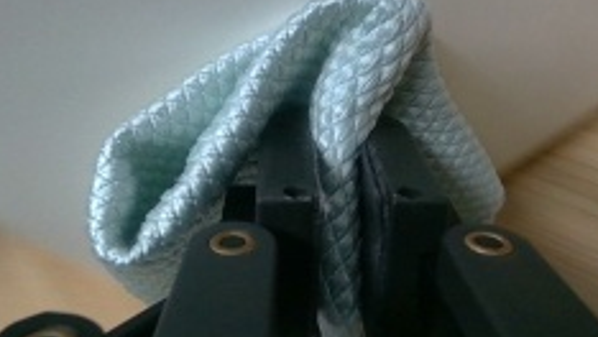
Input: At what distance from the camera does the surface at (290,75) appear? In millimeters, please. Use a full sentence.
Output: The depth of the surface at (290,75) is 97 mm.
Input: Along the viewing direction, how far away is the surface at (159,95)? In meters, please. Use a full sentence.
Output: In camera coordinates, the surface at (159,95) has a depth of 0.105 m.
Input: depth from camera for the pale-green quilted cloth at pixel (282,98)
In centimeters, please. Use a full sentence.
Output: The pale-green quilted cloth at pixel (282,98) lies at roughly 9.8 cm from the camera.
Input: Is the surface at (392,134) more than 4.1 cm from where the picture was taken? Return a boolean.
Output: True
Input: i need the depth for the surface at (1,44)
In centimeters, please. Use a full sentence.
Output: Relative to the camera, the surface at (1,44) sits at a depth of 9.0 cm.
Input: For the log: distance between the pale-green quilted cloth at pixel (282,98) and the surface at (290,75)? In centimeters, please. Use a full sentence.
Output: The direct distance between the pale-green quilted cloth at pixel (282,98) and the surface at (290,75) works out to 0.4 cm.
